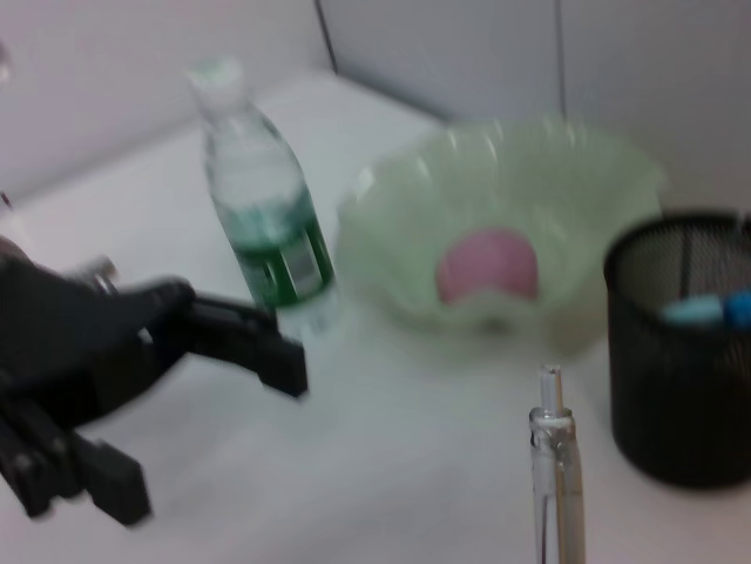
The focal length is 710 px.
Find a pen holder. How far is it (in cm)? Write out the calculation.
Location: (687, 389)
Opposite edges: (677, 210), (677, 485)
Size in pixels = 485 − 210 = 275 px
True size ≈ 13.0 cm
Distance = focal length × true size ÷ size in pixels = 710 × 13.0 ÷ 275 = 33.6 cm
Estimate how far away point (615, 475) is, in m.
0.358
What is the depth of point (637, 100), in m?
0.481
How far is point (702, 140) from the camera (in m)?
0.453
